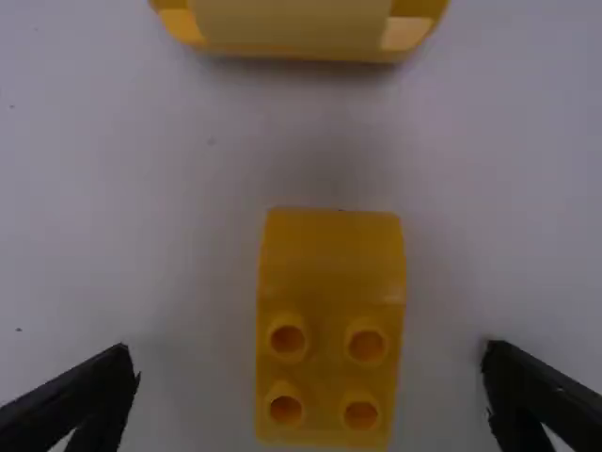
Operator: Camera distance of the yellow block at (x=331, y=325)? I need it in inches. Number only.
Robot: 2.9
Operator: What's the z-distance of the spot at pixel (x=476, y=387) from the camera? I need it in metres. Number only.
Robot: 0.102
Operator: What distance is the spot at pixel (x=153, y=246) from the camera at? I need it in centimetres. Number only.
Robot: 9.8
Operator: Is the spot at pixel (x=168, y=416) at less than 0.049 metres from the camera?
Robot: Nope
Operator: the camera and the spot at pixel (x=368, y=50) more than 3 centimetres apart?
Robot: Yep
